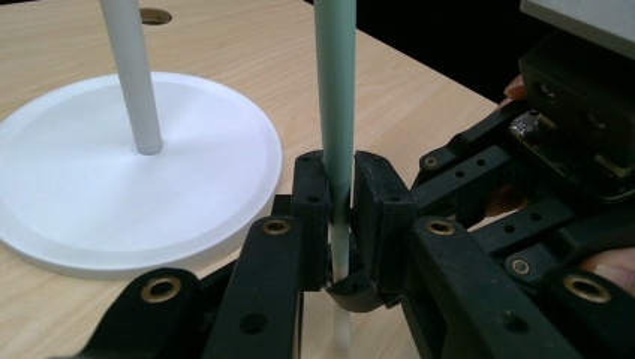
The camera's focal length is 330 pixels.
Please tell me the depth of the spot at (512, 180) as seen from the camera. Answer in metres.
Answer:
0.142
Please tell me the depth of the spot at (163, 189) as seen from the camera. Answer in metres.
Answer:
0.231
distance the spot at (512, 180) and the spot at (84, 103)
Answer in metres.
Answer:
0.315
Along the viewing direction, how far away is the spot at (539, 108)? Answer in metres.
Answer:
0.125
